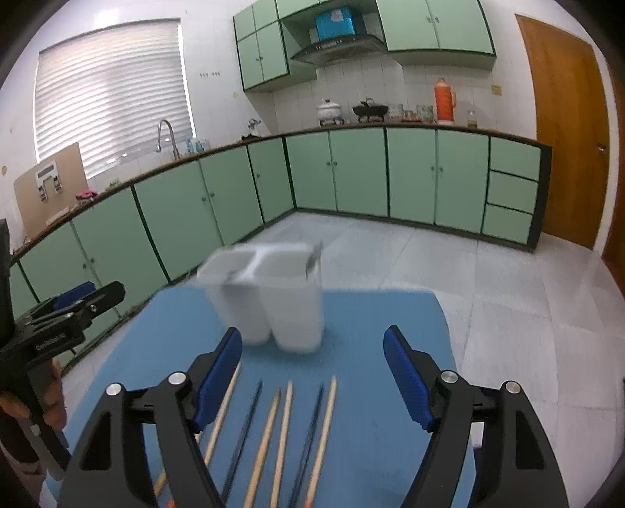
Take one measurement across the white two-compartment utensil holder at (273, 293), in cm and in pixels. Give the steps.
Real size: about 14.3 cm
Opposite edges: (257, 243), (261, 344)
Apparent size = sqrt((261 - 257)^2 + (344 - 243)^2) = 101 px
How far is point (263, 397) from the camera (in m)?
0.26
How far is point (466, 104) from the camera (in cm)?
133.2
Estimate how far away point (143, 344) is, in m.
0.34
